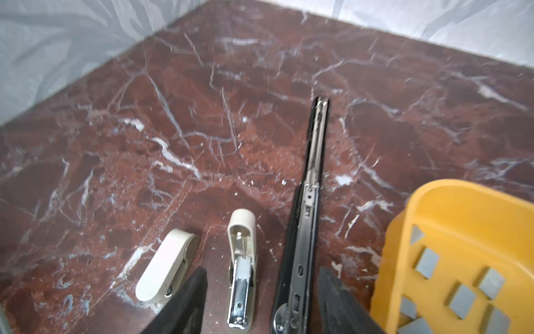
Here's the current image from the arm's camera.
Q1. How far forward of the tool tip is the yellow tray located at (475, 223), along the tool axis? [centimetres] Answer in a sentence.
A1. The forward distance from the fingertips along the gripper's axis to the yellow tray located at (475, 223) is 7.8 cm.

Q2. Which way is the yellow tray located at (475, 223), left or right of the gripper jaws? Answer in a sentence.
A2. The side of the gripper that the yellow tray located at (475, 223) is on is the right.

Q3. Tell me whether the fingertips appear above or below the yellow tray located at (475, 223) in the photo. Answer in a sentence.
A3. The fingertips appear below the yellow tray located at (475, 223) in the photo.

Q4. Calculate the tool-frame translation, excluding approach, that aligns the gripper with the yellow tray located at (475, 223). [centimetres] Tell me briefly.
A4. Move 21.4 cm to the right and 4.1 cm down.

